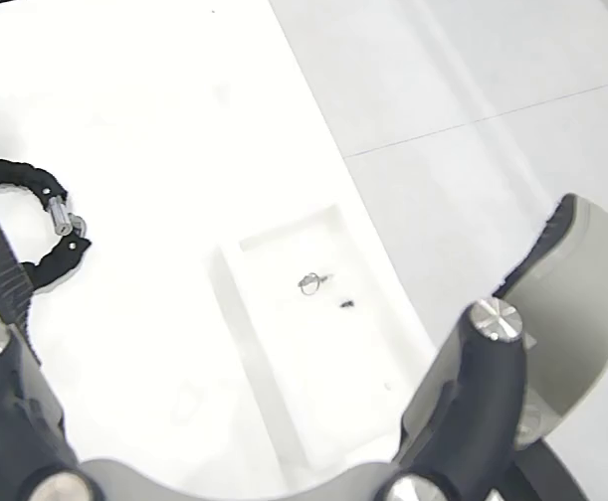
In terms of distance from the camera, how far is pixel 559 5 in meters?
1.59

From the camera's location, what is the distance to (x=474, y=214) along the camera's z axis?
1303 millimetres

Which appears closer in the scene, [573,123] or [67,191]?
[67,191]

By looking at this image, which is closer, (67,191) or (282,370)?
(282,370)

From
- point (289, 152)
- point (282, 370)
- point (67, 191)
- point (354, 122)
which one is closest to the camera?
point (282, 370)

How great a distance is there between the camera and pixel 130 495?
66mm

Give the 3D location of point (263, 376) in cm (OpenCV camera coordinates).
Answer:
(-4.7, 13.3, 52.5)

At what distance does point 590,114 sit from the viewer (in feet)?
4.82

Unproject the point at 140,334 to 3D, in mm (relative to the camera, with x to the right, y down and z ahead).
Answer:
(-180, 91, 518)

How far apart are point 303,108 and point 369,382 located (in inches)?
13.72

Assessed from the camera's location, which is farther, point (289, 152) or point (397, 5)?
point (397, 5)

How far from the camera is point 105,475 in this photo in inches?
2.65

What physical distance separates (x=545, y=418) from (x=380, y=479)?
0.04m

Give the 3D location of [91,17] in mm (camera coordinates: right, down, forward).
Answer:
(-310, -334, 623)

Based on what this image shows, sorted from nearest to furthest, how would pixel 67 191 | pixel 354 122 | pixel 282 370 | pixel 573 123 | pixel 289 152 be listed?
pixel 282 370 → pixel 67 191 → pixel 289 152 → pixel 354 122 → pixel 573 123

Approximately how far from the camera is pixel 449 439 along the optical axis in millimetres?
76

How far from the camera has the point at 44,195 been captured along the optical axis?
1.720ft

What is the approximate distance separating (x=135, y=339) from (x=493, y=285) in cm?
98.3

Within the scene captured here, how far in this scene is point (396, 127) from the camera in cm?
134.0

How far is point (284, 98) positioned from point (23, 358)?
0.59 meters

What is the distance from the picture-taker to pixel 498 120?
55.25 inches

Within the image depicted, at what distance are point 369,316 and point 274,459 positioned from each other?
0.573ft

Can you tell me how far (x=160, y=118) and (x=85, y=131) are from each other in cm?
9.7
